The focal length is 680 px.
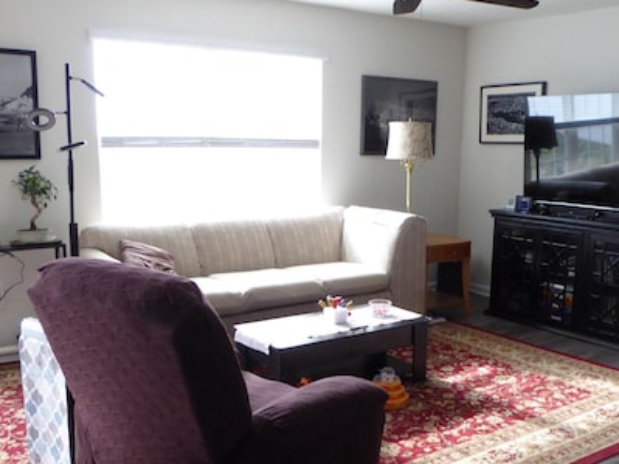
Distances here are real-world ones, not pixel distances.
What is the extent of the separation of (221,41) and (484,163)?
264 centimetres

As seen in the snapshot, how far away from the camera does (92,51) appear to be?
14.6 ft

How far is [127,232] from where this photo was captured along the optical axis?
4.40 meters

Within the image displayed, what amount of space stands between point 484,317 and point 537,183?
3.73 ft

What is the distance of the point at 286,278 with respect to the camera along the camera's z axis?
14.6ft

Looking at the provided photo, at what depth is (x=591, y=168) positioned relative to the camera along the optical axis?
479 centimetres

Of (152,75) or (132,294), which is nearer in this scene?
(132,294)

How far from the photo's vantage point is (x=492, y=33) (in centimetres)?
600

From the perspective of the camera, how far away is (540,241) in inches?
198

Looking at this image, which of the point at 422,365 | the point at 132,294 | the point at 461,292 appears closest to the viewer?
the point at 132,294

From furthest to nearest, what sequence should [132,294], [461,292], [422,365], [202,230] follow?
1. [461,292]
2. [202,230]
3. [422,365]
4. [132,294]

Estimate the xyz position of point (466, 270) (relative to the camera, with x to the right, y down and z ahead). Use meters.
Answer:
(1.28, 0.32, 5.46)

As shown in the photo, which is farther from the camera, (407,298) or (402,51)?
(402,51)

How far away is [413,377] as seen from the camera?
3.88 meters

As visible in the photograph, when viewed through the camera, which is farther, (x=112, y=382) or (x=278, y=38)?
(x=278, y=38)

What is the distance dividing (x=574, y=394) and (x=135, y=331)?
110 inches

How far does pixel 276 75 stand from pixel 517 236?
2.23 metres

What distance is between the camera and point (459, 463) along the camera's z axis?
2888mm

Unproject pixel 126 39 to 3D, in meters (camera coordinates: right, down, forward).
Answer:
(-1.19, -1.24, 4.54)

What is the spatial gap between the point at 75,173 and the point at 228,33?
1.48m

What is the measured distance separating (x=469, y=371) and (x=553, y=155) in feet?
6.32

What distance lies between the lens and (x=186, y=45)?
15.6ft

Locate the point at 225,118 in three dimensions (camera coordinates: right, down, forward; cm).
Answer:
(-61, -83, 508)
